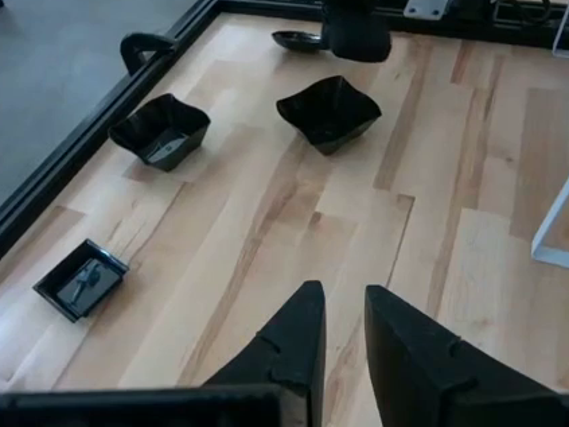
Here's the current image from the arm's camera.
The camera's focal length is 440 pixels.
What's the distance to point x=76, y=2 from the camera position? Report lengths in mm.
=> 2806 mm.
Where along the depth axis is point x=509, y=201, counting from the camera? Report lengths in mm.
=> 395 mm.
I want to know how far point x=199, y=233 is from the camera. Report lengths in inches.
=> 16.6 in.
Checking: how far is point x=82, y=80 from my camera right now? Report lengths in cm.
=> 227.6 cm.
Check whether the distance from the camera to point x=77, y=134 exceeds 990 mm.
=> No.
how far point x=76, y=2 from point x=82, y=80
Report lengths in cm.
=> 87.6 cm.
